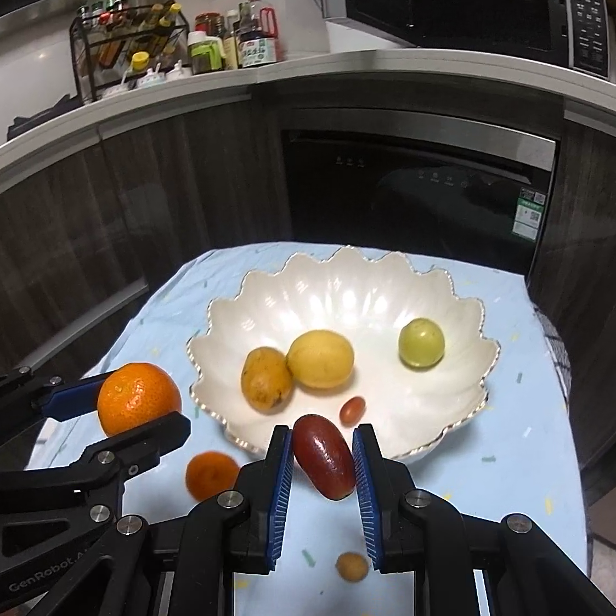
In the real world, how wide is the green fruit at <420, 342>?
about 4.7 centimetres
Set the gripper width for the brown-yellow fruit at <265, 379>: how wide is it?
about 4.7 centimetres
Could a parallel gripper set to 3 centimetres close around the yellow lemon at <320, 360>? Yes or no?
no
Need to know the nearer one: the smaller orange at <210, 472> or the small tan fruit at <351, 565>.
the small tan fruit
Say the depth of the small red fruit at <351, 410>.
about 29.1 centimetres
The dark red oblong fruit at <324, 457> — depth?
about 11.1 centimetres
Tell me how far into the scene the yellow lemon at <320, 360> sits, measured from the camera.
about 29.5 centimetres
